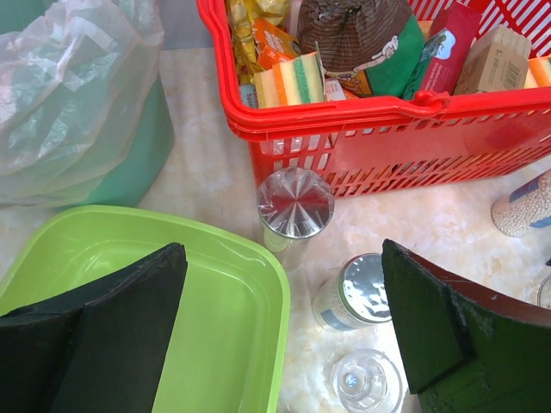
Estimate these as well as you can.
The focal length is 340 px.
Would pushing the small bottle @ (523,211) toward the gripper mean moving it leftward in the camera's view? yes
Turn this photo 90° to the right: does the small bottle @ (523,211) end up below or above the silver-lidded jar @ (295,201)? below
